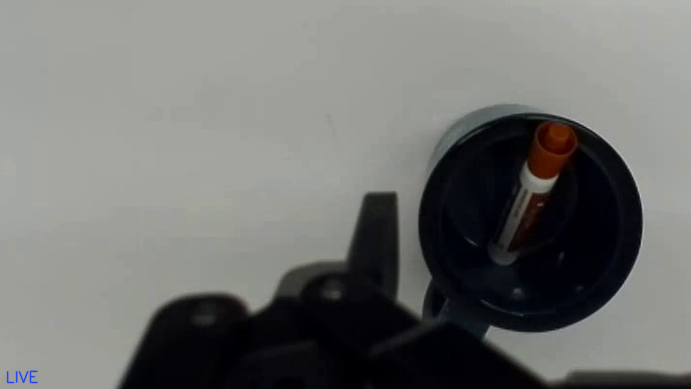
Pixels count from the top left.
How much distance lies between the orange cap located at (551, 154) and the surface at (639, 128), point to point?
0.133 metres
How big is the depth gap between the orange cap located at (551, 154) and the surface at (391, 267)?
0.152 metres
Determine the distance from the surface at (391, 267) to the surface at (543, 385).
0.055 metres
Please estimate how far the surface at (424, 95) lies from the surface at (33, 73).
0.217 metres
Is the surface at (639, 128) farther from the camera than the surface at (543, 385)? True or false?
true
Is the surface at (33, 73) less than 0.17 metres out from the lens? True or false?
false
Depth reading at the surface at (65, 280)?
0.444 metres
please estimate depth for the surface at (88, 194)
0.432 metres
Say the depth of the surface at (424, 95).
0.399 metres
